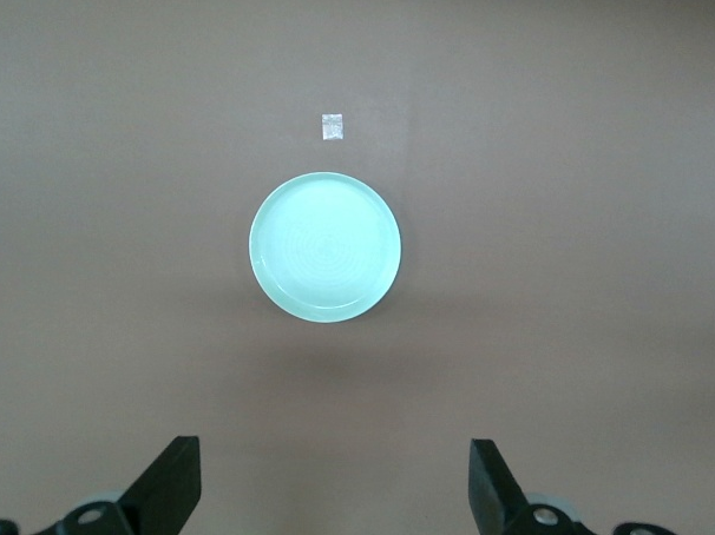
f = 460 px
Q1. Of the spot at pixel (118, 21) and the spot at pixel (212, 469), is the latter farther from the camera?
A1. Yes

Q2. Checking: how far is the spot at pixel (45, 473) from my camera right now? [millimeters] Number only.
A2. 625

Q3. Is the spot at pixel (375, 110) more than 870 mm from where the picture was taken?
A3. No

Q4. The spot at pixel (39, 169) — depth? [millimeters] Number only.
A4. 561

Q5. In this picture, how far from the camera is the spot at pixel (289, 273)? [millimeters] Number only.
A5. 579

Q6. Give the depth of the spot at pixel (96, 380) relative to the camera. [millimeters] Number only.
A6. 604

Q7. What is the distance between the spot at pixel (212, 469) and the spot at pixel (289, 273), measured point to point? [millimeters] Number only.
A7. 296

